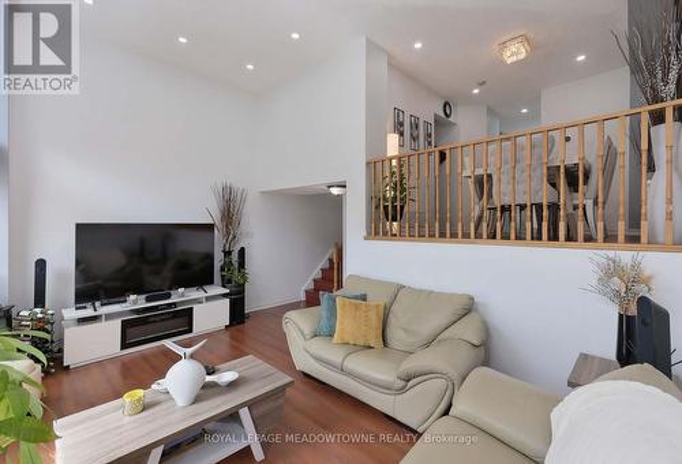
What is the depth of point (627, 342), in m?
1.76
